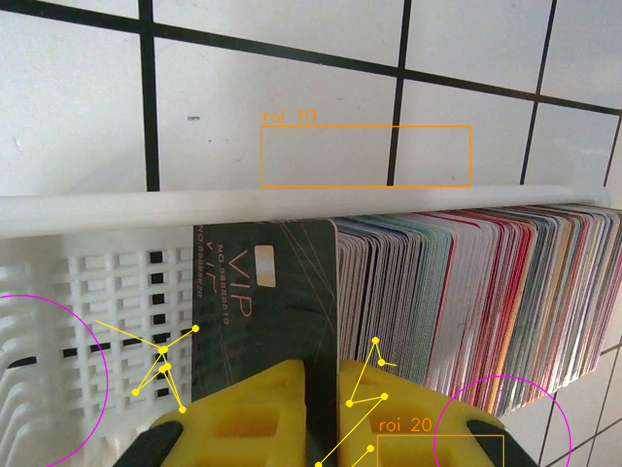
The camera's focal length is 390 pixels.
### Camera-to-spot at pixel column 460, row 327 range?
129 millimeters

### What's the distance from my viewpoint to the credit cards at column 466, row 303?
128 millimeters

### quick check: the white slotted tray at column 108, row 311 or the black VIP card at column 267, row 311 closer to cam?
the black VIP card

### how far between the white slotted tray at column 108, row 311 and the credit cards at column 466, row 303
118 millimeters

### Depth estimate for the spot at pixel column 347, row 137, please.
155 millimeters

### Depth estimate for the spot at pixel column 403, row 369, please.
119 millimeters

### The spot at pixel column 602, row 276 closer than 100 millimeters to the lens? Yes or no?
no

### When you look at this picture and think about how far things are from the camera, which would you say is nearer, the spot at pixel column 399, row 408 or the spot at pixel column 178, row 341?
the spot at pixel column 399, row 408

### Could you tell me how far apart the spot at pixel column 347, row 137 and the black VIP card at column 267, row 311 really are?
87 millimeters

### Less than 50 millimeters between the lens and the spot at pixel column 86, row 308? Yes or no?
no

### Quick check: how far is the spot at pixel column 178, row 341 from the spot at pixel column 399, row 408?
93 millimeters

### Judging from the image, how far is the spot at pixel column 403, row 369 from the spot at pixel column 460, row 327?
26 millimeters

